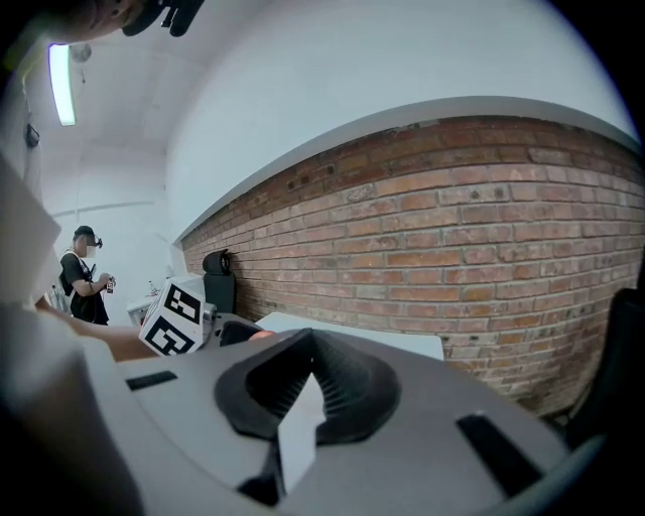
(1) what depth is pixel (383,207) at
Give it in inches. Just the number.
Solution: 17.5
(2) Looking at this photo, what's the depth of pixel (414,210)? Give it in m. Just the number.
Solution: 0.399
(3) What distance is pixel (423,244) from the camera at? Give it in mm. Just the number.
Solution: 402
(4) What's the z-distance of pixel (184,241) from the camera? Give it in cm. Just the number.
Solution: 154.3
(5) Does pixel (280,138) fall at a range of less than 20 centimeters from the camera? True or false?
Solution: False
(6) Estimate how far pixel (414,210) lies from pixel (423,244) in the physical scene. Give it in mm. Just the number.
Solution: 105
